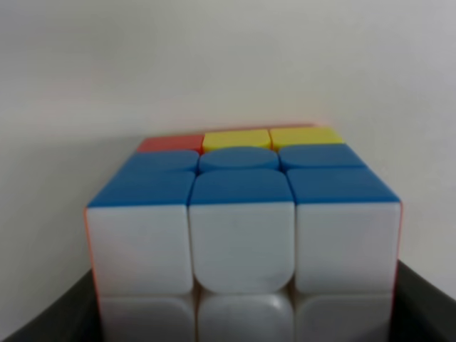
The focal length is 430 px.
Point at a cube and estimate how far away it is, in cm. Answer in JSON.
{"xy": [241, 209], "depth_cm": 7.9}
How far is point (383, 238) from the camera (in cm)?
8.0
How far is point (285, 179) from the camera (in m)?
0.088
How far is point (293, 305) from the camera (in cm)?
8.7
